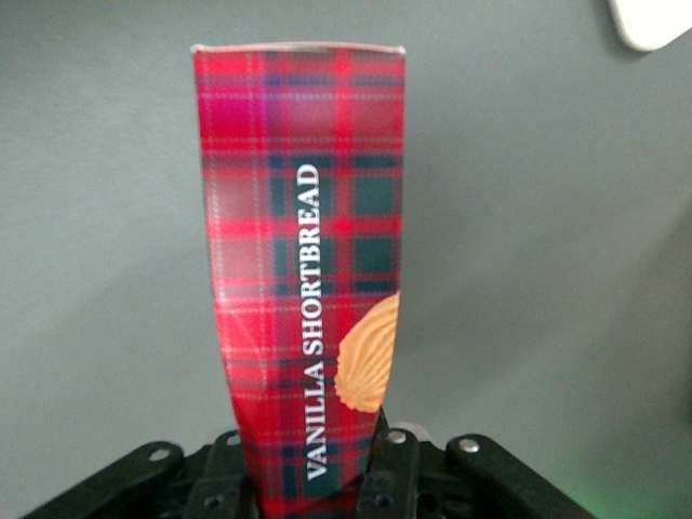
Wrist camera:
**Point 644,29 vs point 223,128, which is nearer the lens?
(A) point 223,128 (B) point 644,29**
A

**Compare the depth of point 446,233 and the box at pixel 308,270; which is closer to the camera?
(A) point 446,233 (B) the box at pixel 308,270**
B

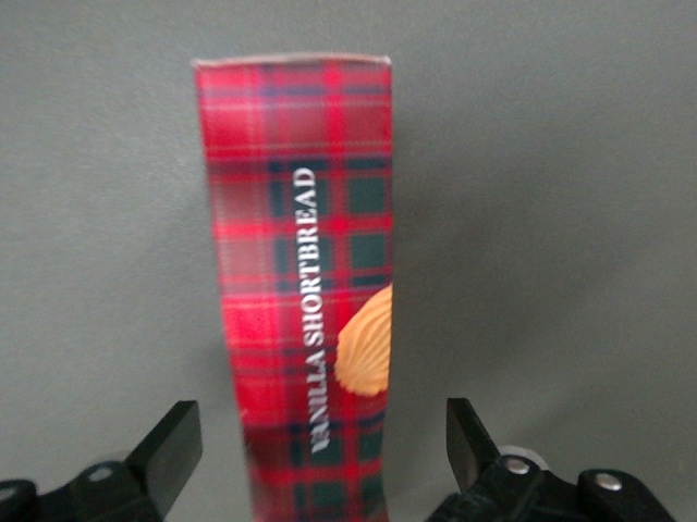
**Point 380,207 vs point 32,287, which is nearer the lens?
(A) point 32,287 (B) point 380,207**
B

**Compare the depth of point 440,249 and point 342,102; which is closer to the camera?
(A) point 440,249 (B) point 342,102**
B

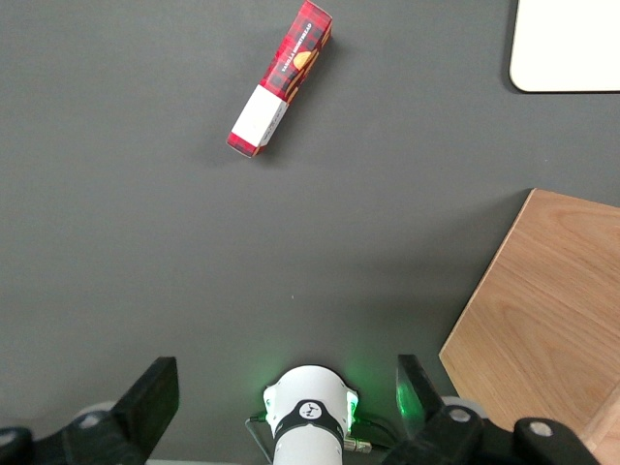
**Compare the depth of point 78,439 and the tray at pixel 567,49; which is closer to the camera?
(A) point 78,439 (B) the tray at pixel 567,49**
A

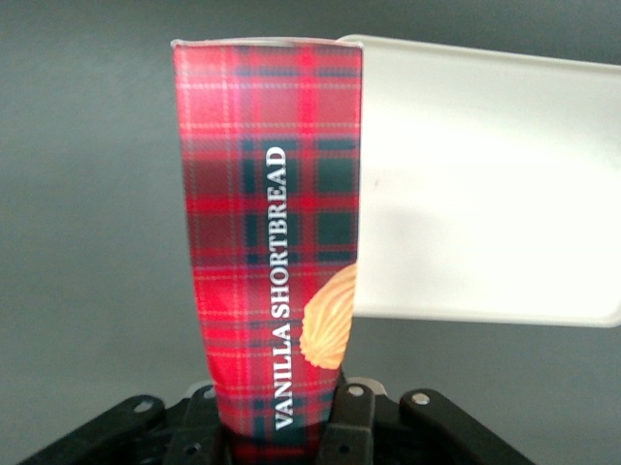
**Compare the depth of the pale cream tray at pixel 484,185 and the red cookie box at pixel 273,252; which is closer to the camera?
(A) the red cookie box (B) the pale cream tray**
A

